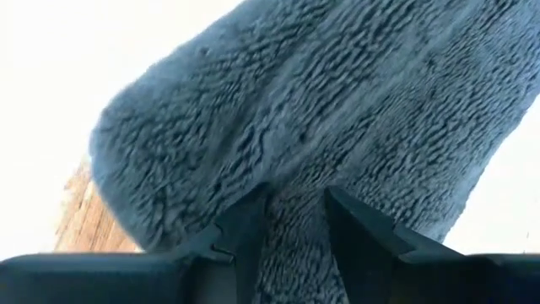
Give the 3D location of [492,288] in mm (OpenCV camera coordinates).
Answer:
(30, 18, 36)

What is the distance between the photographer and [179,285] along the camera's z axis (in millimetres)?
35

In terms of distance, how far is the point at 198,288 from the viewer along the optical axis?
0.122ft

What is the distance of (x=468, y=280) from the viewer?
4.0cm

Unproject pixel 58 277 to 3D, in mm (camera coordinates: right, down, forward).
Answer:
(-28, 16, 35)

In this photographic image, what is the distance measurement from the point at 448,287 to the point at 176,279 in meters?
0.042

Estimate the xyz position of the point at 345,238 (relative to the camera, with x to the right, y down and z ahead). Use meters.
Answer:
(0.023, 0.026, 0.085)

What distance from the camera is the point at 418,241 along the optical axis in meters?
0.065

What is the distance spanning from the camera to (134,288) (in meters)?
0.036

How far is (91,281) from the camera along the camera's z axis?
0.116 feet

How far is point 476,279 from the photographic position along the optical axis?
0.126ft

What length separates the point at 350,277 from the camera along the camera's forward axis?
8.1 centimetres

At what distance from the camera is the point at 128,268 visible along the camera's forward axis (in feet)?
0.114
